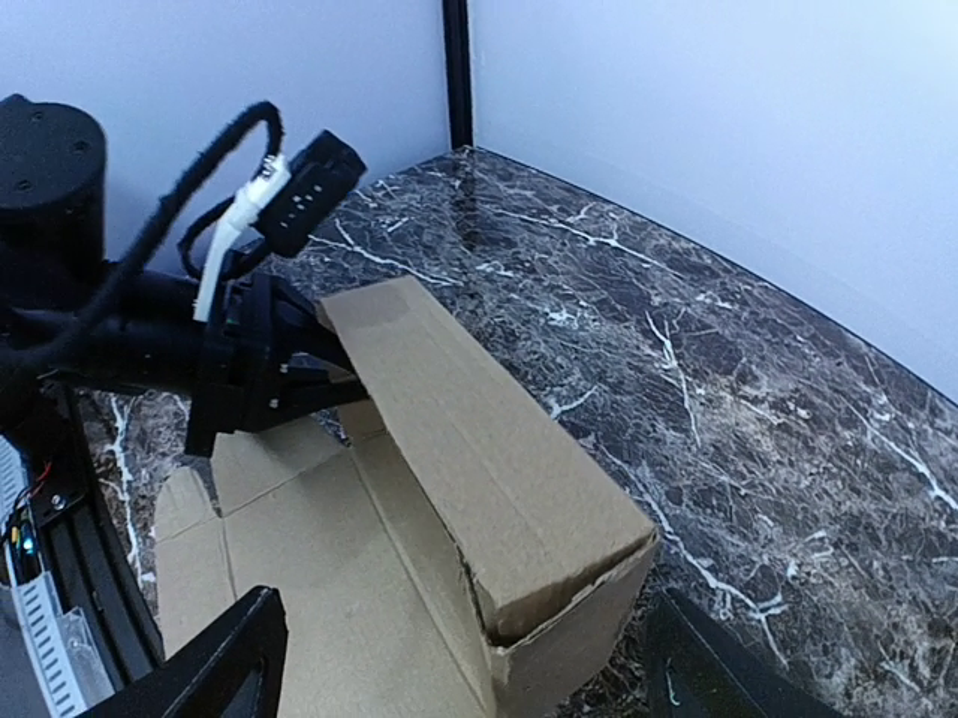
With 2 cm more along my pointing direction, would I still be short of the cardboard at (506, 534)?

yes

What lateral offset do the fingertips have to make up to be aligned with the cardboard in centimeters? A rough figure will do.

1 to the right

